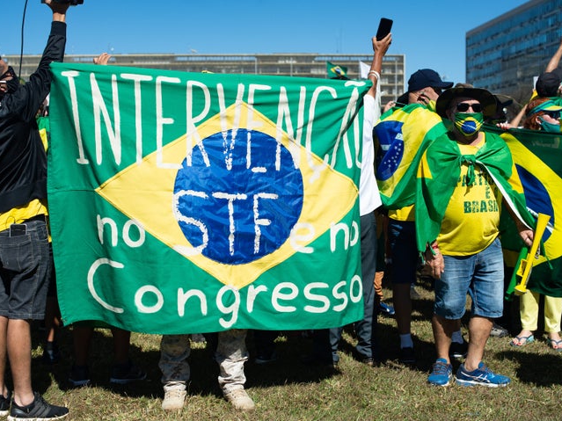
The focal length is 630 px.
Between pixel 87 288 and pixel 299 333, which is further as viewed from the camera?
pixel 299 333

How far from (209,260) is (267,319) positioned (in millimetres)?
562

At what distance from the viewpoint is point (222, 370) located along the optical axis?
429 cm

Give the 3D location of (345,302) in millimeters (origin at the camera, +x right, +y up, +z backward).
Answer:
(449, -646, -4431)

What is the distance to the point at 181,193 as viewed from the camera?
13.4 feet

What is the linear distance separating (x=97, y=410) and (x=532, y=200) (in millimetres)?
3691

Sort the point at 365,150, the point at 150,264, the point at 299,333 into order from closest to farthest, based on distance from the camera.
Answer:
the point at 150,264 → the point at 365,150 → the point at 299,333

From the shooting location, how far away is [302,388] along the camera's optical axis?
4644 mm

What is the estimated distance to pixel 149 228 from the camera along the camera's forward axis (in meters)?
4.04

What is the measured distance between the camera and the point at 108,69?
4.03 metres

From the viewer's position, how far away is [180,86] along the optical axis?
4.12 metres

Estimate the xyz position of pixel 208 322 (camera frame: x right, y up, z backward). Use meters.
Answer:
(-0.47, -0.73, -4.11)

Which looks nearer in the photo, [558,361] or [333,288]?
[333,288]

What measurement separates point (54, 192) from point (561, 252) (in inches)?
155

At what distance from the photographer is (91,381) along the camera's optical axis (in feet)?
15.8

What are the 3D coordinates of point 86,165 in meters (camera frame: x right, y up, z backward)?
(-1.25, 0.29, -4.04)

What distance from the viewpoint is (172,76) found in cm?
413

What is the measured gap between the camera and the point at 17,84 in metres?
3.90

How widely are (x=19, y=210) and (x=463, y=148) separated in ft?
10.0

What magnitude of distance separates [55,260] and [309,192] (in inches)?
68.2

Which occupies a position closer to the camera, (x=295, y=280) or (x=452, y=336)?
(x=295, y=280)

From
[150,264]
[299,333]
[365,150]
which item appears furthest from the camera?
[299,333]

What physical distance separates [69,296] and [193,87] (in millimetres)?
1586
